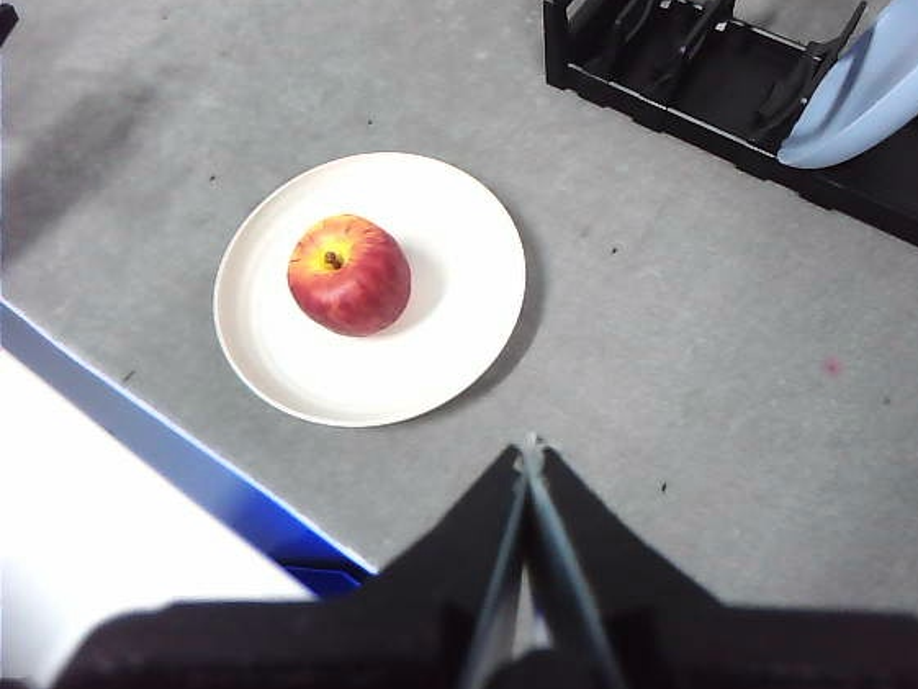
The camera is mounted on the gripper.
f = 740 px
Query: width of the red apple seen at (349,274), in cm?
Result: approximately 7.5 cm
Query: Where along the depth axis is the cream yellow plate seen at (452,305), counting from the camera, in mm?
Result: approximately 490 mm
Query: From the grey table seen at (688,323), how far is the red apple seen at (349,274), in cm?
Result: approximately 21.8 cm
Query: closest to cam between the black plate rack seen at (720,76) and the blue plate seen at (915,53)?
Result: the blue plate
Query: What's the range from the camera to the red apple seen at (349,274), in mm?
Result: approximately 431 mm
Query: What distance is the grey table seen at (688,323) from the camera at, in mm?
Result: approximately 485 mm
